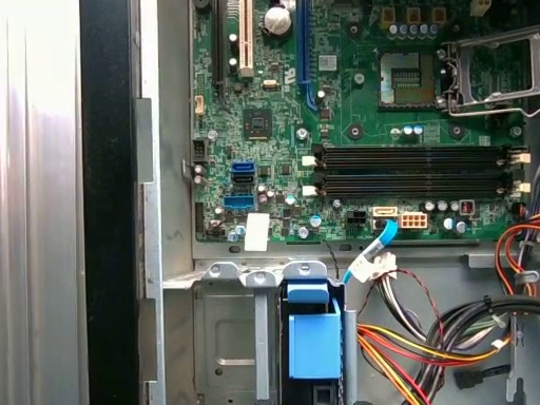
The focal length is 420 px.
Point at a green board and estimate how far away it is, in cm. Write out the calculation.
Position in the image: (345, 55)
Opposite edges: (194, 121), (521, 121)
Size in pixels = 521 - 194 = 327 px
Real size: about 23.9 cm
Depth = focal length * real size / size in pixels = 420 * 23.9 / 327 = 30.7 cm
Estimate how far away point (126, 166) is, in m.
0.15
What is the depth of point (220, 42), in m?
0.29
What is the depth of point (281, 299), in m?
0.17
